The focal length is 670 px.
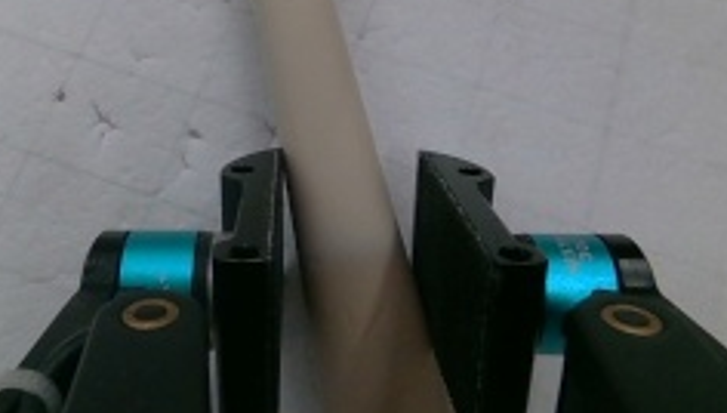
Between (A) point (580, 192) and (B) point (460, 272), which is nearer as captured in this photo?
(B) point (460, 272)

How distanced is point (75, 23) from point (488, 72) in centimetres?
7.8

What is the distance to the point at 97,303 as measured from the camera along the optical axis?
71 mm

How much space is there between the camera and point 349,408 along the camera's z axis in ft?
0.28

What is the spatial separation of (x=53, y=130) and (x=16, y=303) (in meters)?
0.03

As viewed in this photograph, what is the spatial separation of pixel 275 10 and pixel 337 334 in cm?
6.1

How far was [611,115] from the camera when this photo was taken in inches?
5.06

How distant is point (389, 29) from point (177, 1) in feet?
0.14

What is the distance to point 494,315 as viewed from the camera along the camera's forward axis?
0.243 ft

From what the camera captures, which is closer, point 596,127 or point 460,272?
point 460,272

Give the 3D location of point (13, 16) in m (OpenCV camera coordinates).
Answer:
(-0.066, -0.036, 0.118)

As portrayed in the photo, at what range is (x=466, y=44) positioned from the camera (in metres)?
0.13

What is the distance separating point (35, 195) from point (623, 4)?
11.7cm

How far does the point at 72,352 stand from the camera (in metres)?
0.07

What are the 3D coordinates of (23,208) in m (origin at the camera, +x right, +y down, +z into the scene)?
(-0.058, 0.000, 0.109)

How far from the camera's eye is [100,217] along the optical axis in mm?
110

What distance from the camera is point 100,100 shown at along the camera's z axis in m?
0.12

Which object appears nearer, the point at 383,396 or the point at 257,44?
the point at 383,396

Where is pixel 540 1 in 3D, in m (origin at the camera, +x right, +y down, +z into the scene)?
(0.034, -0.040, 0.134)

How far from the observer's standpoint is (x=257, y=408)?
76mm

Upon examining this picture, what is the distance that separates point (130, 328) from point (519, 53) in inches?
3.68
